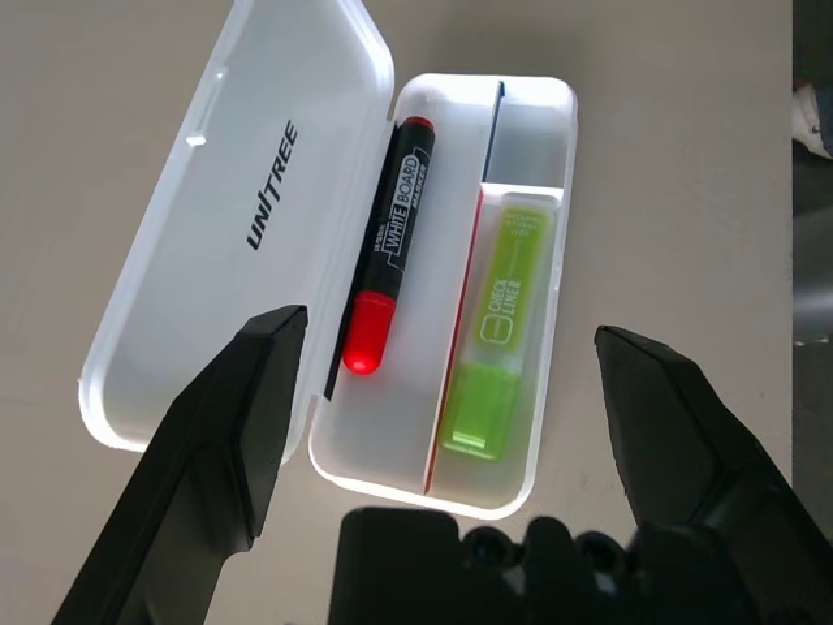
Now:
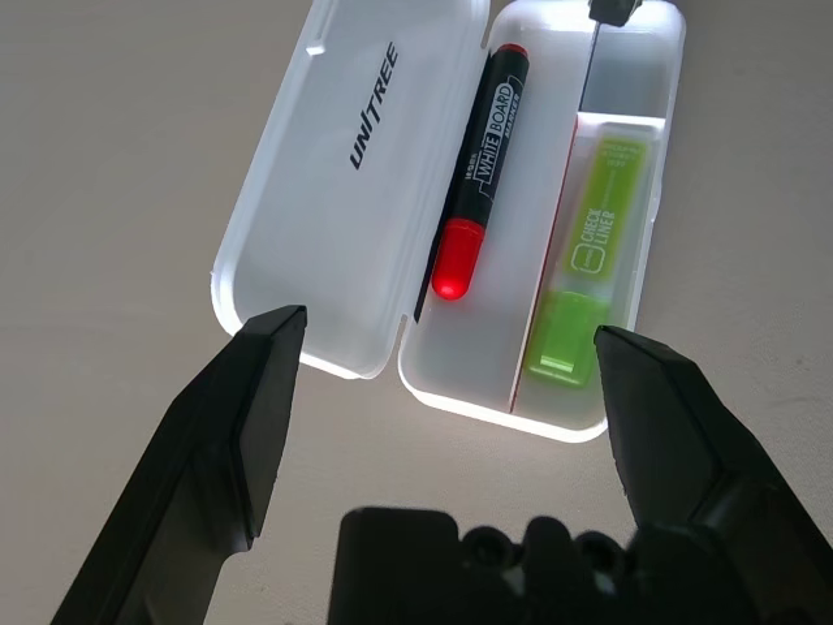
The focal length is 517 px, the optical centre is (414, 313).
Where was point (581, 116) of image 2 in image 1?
[484, 187]
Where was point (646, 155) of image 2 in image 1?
[547, 224]
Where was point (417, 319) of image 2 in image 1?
[329, 397]
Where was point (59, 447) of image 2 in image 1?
out of view
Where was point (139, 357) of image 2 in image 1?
[29, 450]
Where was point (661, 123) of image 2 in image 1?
[560, 192]
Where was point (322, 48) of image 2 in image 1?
[203, 138]
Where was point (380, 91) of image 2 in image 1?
[279, 170]
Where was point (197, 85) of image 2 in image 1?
[101, 154]
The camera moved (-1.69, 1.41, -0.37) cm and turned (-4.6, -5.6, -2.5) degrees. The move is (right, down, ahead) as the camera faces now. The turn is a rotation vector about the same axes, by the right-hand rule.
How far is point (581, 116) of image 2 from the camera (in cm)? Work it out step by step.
Match in image 1: (484, 187)
Lens distortion: small
With the camera's turn undone = (484, 187) rotated by (4.6, 5.6, 2.5) degrees = (545, 144)
Shift in x = 545 - 581 = -36 px
Pixels from centre = 545 - 414 = 131 px
Depth = (focal length * move right - pixels from centre * move ahead) / shift = (517 * (-1.69) - 131 * (-0.37)) / (-36) = (-873.73 - (-48.47)) / (-36) = -825.26 / (-36) = 22.9 cm
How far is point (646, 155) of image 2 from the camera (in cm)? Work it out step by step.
Match in image 1: (547, 224)
Lens distortion: small
With the camera's turn undone = (547, 224) rotated by (4.6, 5.6, 2.5) degrees = (610, 184)
Shift in x = 610 - 646 = -36 px
Pixels from centre = 610 - 414 = 196 px
Depth = (focal length * move right - pixels from centre * move ahead) / shift = (517 * (-1.69) - 196 * (-0.37)) / (-36) = (-873.73 - (-72.52)) / (-36) = -801.21 / (-36) = 22.3 cm
